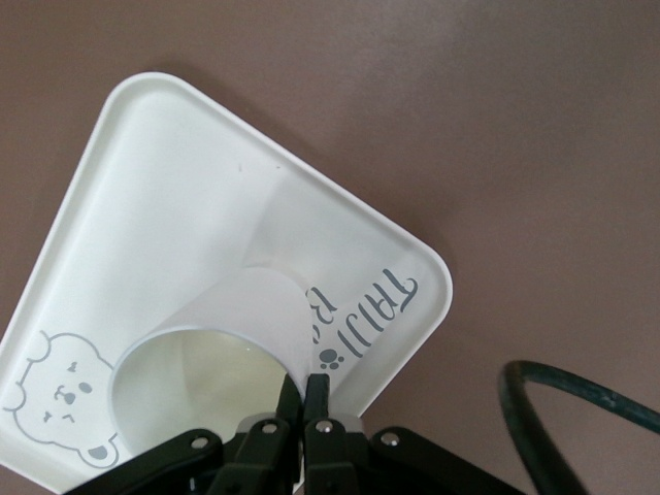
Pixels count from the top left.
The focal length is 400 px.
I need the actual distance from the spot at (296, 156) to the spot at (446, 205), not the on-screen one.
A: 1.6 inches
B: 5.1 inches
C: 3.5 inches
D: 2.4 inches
C
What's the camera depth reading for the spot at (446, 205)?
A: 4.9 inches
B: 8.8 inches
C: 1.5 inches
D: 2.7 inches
B
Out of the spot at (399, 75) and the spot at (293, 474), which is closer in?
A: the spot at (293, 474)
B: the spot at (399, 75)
A
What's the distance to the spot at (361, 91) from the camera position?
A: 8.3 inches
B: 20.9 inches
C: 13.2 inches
A
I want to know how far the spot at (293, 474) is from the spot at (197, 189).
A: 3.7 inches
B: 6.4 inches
B
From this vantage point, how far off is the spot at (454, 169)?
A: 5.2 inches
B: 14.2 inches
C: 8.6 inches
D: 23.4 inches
C
